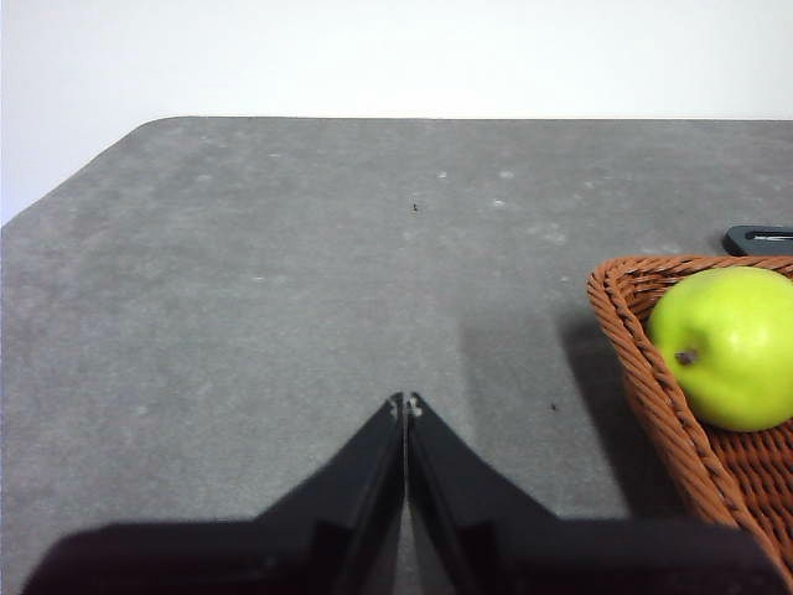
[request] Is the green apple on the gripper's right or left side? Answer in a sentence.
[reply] In this image, the green apple sits on the gripper's right.
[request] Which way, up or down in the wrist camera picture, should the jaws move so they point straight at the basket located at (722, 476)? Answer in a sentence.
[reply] To face the basket head-on, the arm should shift in its camera frame down.
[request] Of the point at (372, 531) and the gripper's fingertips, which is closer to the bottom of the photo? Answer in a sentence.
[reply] The point at (372, 531) is closer to the bottom edge than the gripper's fingertips.
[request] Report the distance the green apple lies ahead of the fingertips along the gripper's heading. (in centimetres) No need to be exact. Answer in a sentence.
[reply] Along the tool axis, the green apple sits beyond the tool tip by 10 cm.
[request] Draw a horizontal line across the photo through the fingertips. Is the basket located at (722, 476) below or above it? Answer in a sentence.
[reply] The basket located at (722, 476) appears below the fingertips in the photo.
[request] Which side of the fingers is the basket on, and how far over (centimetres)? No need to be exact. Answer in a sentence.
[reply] With respect to the gripper tips, the lateral displacement of the basket is 10 cm right.
